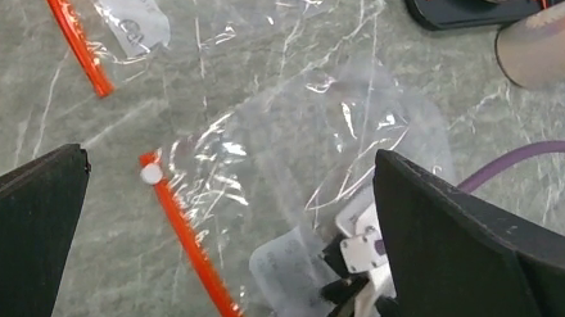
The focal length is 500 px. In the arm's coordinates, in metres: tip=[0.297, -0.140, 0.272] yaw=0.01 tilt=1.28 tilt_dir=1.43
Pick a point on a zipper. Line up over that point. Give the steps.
Zipper: pixel (199, 263)
Where the gripper would land: (75, 233)
Error right in the image ≈ 0.099 m
Error up in the image ≈ -0.017 m
Image right, in the arm's axes = (cos(yaw), sin(yaw)) = (cos(0.01), sin(0.01)) = (1.000, 0.010)
Image up, in the arm's axes = (-sin(yaw), cos(yaw)) = (-0.010, 1.000)
Move = error right × image right + error up × image up = 0.099 × (1.000, 0.010) + (-0.017) × (-0.010, 1.000) = (0.099, -0.016) m
New position = tip + move = (0.297, -0.140) + (0.099, -0.016) = (0.396, -0.156) m
Distance to move = √(0.099² + (-0.016)²) = 0.100 m
Already lined up (within 0.02 m)? 0.100 ≥ 0.02, so no
